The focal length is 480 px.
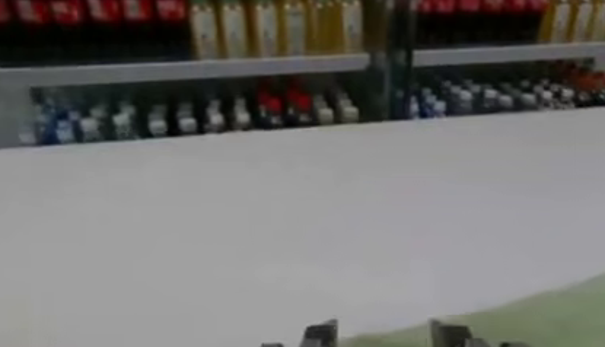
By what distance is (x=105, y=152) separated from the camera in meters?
0.530

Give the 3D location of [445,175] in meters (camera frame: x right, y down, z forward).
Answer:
(0.141, 0.002, 0.465)

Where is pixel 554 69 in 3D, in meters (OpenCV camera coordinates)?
(0.880, -0.366, 1.622)

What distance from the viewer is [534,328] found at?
276 mm

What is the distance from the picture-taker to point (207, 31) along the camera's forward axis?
1.196 metres

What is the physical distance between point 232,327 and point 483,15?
49.50 inches

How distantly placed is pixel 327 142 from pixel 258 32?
754 mm

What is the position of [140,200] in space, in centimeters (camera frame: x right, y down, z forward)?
(-14.0, 2.5, 43.9)

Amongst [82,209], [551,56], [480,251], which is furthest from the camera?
[551,56]

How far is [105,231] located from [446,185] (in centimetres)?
29.8

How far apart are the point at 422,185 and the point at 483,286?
0.147 meters

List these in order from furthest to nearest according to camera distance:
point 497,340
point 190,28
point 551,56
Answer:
point 551,56
point 190,28
point 497,340

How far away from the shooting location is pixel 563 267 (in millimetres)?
331

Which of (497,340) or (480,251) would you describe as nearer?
(497,340)

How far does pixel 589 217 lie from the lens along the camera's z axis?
0.389 meters

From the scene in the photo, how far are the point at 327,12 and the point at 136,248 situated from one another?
995mm

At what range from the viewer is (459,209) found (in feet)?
1.348

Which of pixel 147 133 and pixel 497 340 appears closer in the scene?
pixel 497 340

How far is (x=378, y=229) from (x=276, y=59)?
904 millimetres

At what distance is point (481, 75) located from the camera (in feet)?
5.313

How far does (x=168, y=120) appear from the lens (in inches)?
52.92

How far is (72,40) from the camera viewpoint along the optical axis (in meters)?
1.166

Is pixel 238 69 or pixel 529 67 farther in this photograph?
pixel 529 67
